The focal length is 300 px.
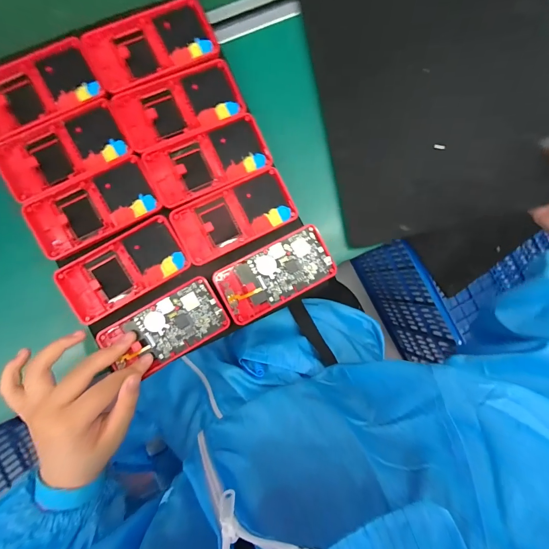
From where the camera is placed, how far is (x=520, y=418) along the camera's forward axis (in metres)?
0.207

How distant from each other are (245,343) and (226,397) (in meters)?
0.074

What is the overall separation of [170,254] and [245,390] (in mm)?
198

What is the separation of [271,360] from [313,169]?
0.246 meters

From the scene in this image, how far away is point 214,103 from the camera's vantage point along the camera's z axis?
0.317 m

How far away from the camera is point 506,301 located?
34.1 centimetres

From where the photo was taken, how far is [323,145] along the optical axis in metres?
0.361

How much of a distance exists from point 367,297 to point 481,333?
70.1cm

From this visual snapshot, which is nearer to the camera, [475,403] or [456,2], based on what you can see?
[475,403]

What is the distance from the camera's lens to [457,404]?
221mm

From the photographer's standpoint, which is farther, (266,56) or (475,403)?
(266,56)

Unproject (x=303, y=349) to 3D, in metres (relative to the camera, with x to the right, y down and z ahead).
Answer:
(0.041, 0.106, 0.429)

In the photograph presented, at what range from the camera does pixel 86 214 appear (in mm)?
326

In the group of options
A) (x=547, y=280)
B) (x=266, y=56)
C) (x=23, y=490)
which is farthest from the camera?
(x=266, y=56)

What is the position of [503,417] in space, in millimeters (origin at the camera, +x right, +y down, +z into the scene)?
(157, 98, 206)

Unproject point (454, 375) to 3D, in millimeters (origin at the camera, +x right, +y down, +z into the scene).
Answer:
(142, 80, 239)

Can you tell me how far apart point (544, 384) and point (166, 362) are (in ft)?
1.233

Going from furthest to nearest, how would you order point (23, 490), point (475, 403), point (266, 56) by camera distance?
point (266, 56) > point (23, 490) > point (475, 403)

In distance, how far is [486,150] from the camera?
33.3 centimetres

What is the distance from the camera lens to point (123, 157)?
0.305m

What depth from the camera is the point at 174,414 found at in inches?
17.27

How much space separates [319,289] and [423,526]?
498 mm
